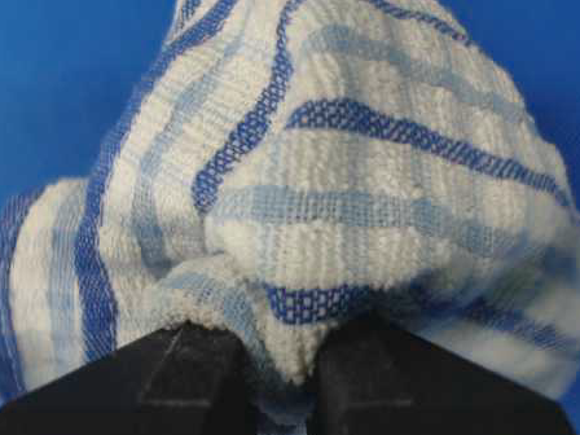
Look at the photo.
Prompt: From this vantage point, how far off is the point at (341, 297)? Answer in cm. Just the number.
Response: 11.5

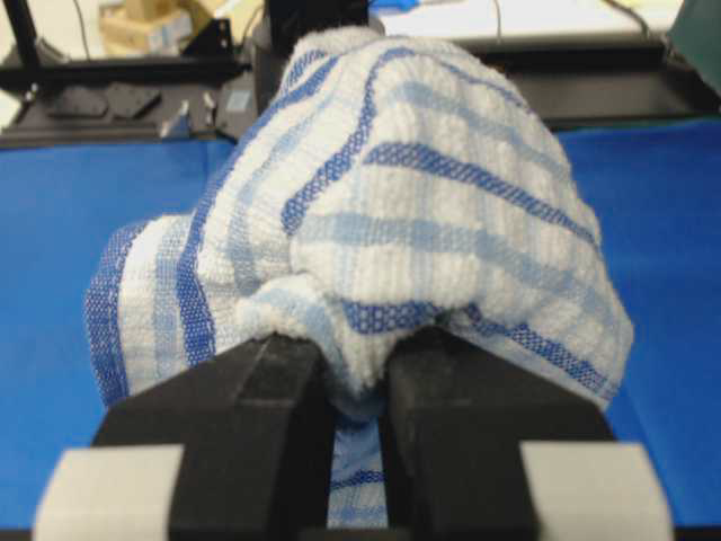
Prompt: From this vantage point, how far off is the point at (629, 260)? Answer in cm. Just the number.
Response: 55.5

